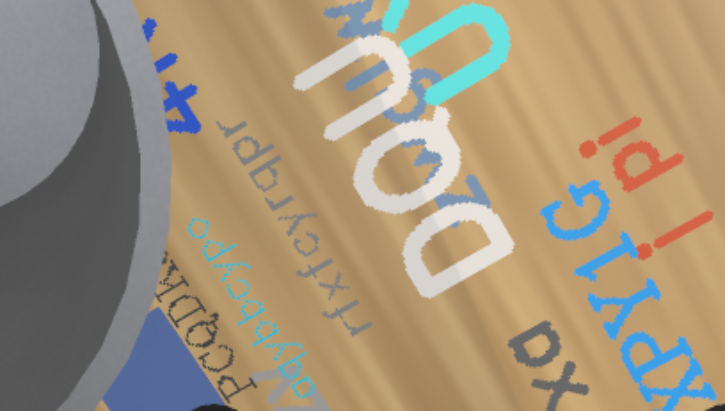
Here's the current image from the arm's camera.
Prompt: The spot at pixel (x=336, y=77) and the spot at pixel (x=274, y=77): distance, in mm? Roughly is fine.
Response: Roughly 10 mm.

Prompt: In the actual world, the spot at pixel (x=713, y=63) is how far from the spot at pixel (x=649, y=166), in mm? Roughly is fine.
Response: Roughly 18 mm.

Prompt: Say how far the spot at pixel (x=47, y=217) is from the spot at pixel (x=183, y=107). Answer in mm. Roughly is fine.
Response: Roughly 30 mm.

